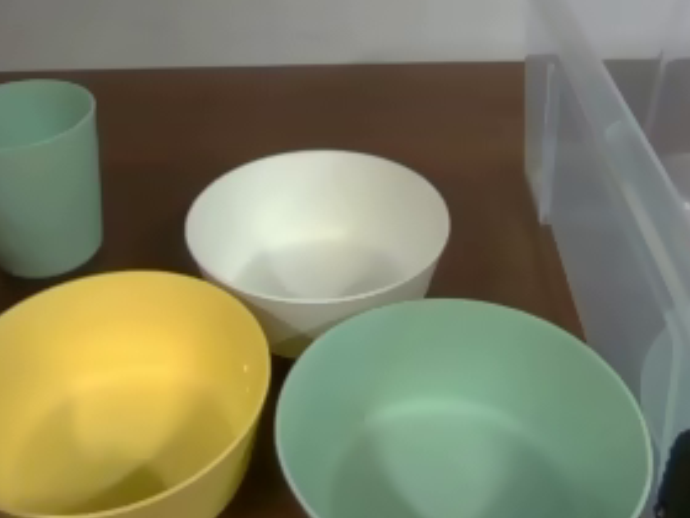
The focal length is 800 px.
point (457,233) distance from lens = 43.7 cm
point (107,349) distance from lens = 31.0 cm
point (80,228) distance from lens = 39.7 cm
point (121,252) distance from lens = 42.6 cm
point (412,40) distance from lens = 60.9 cm
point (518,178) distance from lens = 48.1 cm
